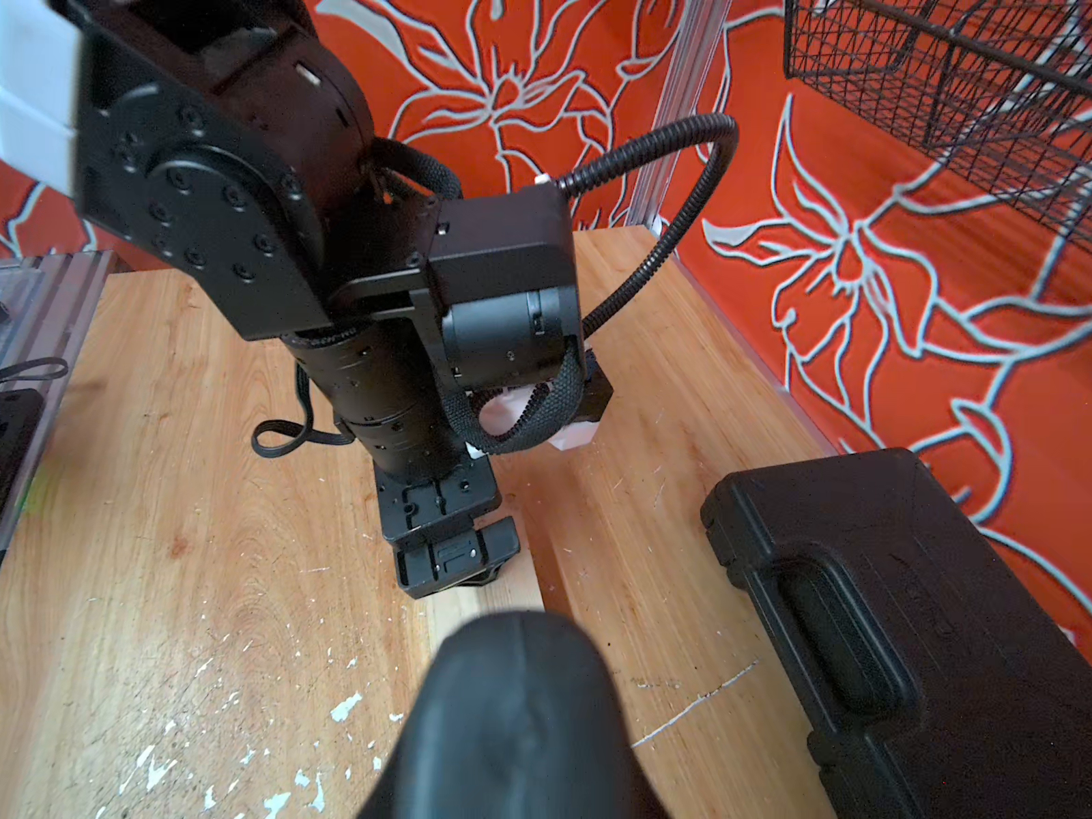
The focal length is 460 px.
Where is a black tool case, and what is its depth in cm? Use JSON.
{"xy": [964, 714], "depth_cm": 27.6}
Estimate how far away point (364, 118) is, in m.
0.160
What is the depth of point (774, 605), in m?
0.329
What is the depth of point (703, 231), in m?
0.645
